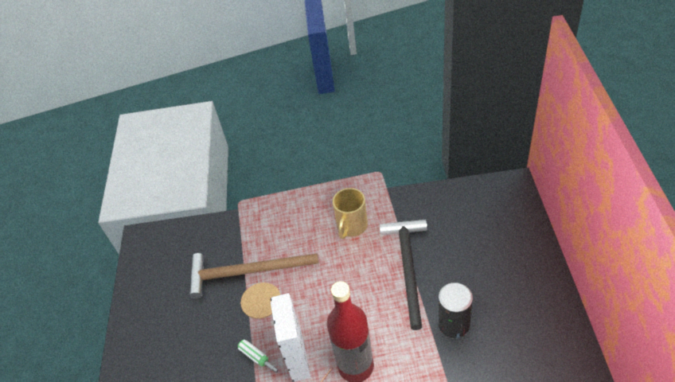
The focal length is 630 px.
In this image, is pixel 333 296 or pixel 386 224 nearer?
pixel 333 296

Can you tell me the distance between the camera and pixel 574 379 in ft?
4.096

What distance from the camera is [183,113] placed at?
2.887 metres

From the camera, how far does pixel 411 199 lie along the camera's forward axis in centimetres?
158.9

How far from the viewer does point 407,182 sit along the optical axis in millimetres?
2874

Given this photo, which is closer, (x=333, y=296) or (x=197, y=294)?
(x=333, y=296)

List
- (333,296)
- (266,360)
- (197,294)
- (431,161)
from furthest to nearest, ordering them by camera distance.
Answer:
(431,161) → (197,294) → (266,360) → (333,296)

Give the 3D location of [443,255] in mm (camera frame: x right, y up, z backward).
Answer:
(247, -151, -1469)

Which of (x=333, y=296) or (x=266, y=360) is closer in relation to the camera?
(x=333, y=296)

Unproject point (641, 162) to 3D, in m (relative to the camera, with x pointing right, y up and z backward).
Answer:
(0.488, 0.045, -1.016)

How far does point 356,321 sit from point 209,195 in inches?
61.81

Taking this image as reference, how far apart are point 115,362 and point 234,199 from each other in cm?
157.6

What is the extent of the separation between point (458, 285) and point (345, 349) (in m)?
0.268

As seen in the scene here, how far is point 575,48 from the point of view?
1.215m

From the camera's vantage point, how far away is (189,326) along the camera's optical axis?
4.668 feet

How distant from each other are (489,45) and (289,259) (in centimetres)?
125.4

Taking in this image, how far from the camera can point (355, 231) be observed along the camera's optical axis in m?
1.518

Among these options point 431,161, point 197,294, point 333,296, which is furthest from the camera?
point 431,161

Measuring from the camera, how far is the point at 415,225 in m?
1.504

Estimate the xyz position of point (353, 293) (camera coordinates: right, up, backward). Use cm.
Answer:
(3.7, -23.1, -143.1)

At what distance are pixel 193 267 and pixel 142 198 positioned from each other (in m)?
1.172

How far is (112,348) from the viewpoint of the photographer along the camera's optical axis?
1409 mm

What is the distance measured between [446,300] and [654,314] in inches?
14.87
